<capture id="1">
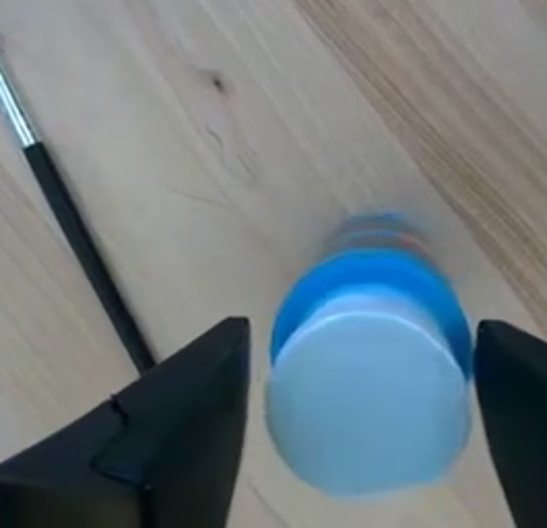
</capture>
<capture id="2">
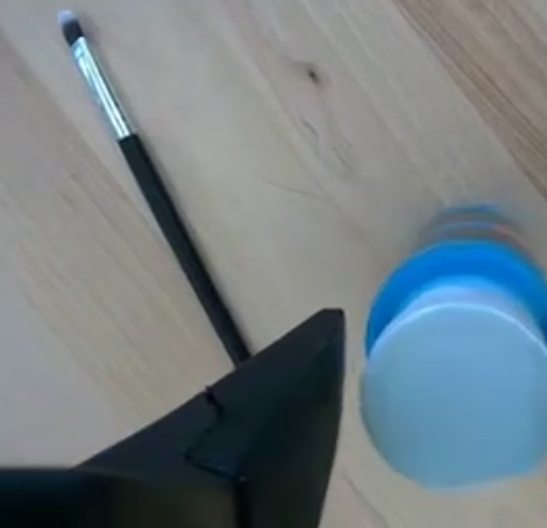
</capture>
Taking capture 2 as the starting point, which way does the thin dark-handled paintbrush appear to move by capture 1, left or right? left
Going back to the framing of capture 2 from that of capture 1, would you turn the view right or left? left
